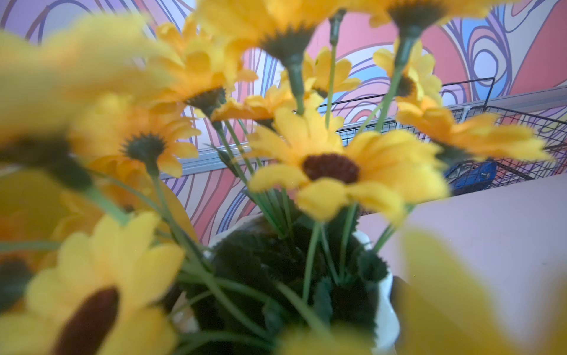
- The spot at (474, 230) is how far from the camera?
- 186 millimeters.
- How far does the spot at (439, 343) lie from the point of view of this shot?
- About 65 millimeters.
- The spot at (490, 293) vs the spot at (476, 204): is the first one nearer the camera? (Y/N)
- Y
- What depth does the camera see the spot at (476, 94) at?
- Roughly 402 millimeters.
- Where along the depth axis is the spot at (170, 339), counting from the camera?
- Depth: 65 millimeters.
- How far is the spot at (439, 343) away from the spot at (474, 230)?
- Just about 176 millimeters.
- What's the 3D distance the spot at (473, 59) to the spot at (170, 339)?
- Around 566 millimeters.
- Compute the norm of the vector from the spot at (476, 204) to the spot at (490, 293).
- Looks like 109 millimeters.
